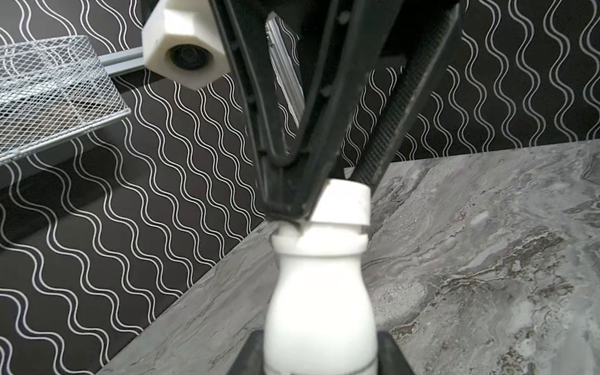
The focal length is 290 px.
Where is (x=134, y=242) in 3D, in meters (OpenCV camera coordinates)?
(-0.301, 0.094, 0.557)

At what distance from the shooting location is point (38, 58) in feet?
1.393

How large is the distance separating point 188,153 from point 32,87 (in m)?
0.252

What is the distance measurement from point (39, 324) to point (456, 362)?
57.3 cm

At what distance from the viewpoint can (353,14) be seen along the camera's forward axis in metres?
0.058

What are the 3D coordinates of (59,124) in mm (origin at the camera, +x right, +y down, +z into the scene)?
(-301, -75, 388)

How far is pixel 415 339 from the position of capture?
0.917 ft

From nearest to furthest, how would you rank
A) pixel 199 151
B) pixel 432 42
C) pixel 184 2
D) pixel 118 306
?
pixel 432 42 < pixel 184 2 < pixel 118 306 < pixel 199 151

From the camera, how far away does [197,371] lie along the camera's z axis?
380mm

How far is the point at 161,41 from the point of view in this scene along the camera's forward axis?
0.128 m

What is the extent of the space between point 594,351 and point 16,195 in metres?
0.706

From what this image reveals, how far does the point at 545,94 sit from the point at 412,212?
1.006 feet

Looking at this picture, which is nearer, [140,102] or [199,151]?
[140,102]

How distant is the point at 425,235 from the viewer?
40.0 cm

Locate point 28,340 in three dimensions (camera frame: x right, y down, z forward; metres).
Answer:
(-0.393, 0.209, 0.462)

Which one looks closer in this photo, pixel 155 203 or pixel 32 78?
pixel 32 78

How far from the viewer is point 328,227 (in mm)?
75

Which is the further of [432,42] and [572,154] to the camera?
[572,154]

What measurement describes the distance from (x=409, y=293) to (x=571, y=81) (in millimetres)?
435

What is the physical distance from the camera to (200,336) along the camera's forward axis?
17.15 inches

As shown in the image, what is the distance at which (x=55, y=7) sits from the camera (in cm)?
50.3

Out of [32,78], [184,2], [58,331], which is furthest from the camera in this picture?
[58,331]

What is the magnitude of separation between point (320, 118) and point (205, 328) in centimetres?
45.5
